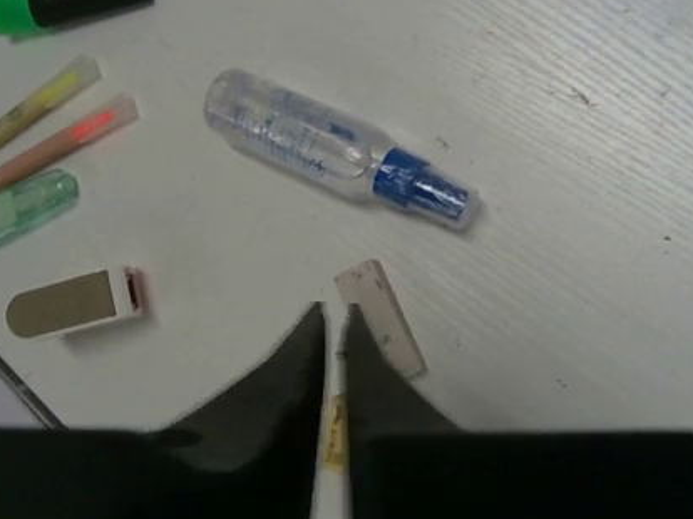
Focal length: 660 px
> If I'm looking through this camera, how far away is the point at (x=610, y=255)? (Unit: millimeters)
264 millimeters.
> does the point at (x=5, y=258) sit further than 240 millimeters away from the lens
Yep.
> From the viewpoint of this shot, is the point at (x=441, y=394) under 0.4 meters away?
Yep.
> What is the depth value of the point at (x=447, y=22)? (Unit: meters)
0.288 meters.
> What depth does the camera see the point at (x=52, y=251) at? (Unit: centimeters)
37.7 centimeters.
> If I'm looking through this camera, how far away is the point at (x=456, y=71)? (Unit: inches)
11.3 inches.
